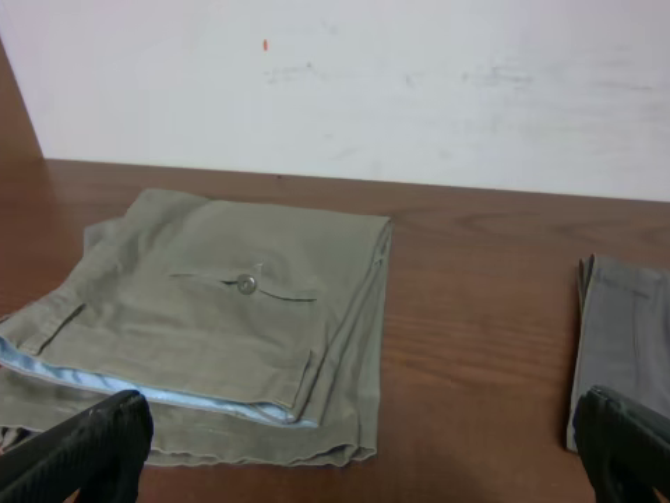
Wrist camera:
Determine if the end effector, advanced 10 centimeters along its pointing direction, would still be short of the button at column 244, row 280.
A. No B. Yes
B
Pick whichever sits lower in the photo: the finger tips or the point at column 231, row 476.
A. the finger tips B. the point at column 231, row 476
B
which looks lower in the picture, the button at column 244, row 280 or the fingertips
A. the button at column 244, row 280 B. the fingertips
B
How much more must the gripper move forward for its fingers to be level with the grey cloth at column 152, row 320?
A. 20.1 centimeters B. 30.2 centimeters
A
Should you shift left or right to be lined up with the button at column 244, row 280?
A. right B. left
B
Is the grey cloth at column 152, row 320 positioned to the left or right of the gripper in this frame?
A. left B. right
A
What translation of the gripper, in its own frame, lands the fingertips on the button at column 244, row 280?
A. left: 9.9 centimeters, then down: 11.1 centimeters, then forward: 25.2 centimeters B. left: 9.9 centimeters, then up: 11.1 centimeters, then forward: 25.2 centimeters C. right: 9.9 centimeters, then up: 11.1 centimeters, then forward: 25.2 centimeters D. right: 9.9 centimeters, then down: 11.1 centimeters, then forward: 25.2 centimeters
A
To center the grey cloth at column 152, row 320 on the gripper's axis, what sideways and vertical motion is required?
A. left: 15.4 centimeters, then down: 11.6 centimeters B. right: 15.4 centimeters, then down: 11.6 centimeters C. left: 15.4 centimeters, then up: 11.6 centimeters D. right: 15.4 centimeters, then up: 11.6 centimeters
A
